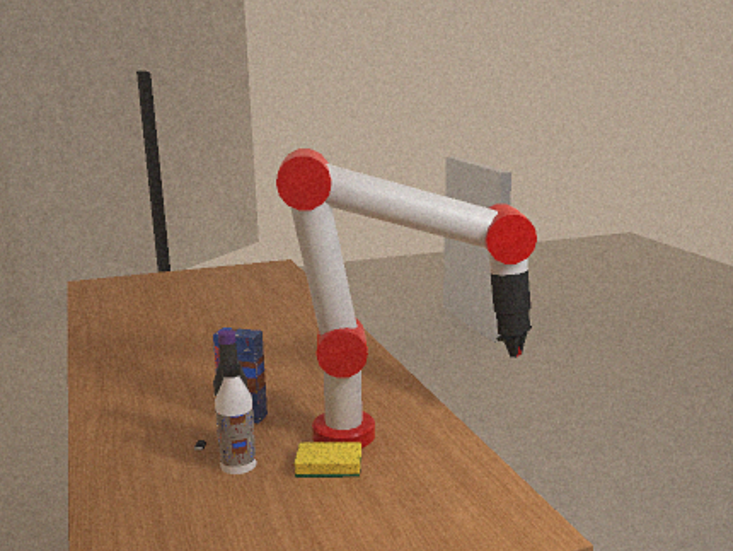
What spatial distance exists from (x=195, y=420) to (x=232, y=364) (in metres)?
0.28

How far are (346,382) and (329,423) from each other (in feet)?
0.31

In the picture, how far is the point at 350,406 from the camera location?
4.611 feet

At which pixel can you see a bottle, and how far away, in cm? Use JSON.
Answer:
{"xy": [236, 423], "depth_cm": 131.3}

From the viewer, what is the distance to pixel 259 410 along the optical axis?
152.0 cm

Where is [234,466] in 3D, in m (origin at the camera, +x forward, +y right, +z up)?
(1.335, -0.231, -0.335)

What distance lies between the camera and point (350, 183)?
4.251ft

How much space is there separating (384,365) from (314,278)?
51.7 centimetres

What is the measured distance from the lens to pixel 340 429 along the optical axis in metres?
1.42

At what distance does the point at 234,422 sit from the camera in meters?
1.31

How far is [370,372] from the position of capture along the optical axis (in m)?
1.75

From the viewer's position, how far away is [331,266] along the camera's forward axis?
1329 millimetres

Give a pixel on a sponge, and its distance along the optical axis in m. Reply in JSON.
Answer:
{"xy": [328, 459], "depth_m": 1.323}

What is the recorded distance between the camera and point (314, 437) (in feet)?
4.70

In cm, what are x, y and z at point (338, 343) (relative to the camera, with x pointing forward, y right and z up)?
(135.1, -5.0, -12.2)

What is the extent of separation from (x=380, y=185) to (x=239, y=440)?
1.656 feet
